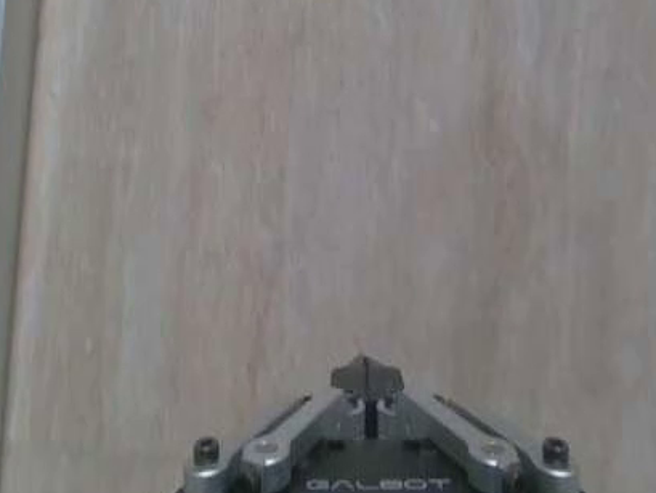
Q: From the camera, how far is the point at <164, 32>?
A. 0.221 m B. 0.396 m
A: B
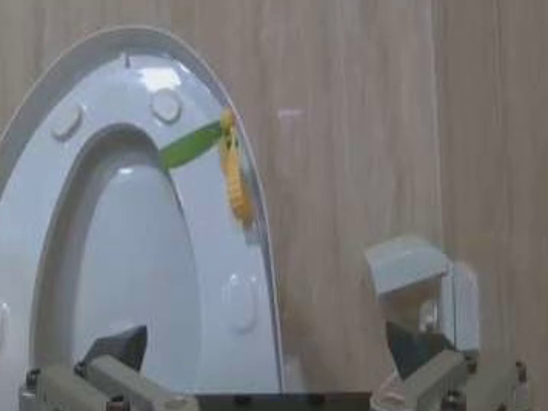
Q: From the camera, how far is the point at <422, 230>?
A. 0.896 m B. 1.269 m C. 1.797 m
A: A
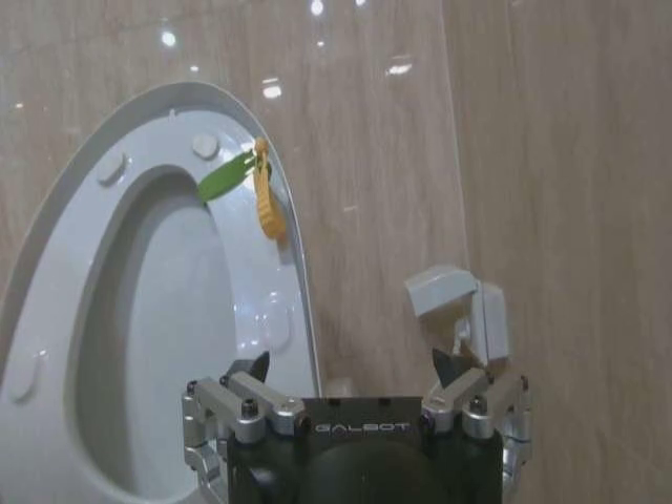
Q: From the camera, how far is the point at <353, 28>?
A. 0.215 m B. 0.394 m C. 0.117 m D. 0.723 m
A: D
